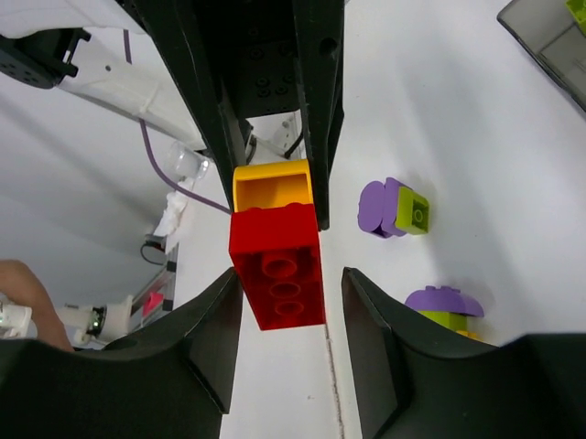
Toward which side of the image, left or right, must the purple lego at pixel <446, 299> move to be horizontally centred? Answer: left
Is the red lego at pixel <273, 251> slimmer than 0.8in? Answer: no
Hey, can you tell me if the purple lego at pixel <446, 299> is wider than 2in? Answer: no
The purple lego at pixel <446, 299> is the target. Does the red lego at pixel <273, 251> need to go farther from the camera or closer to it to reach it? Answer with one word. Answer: farther
